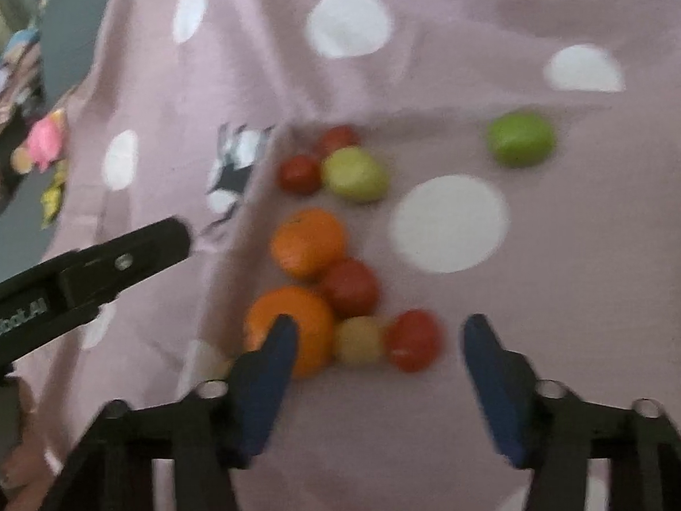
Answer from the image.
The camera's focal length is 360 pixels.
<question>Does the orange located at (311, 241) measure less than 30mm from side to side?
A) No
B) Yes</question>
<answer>A) No</answer>
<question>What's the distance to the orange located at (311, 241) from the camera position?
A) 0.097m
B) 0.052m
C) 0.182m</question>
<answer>C) 0.182m</answer>
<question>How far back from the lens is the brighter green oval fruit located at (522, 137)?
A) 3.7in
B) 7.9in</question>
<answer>B) 7.9in</answer>
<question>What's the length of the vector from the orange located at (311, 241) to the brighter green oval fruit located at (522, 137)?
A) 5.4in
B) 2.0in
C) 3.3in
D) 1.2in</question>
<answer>A) 5.4in</answer>
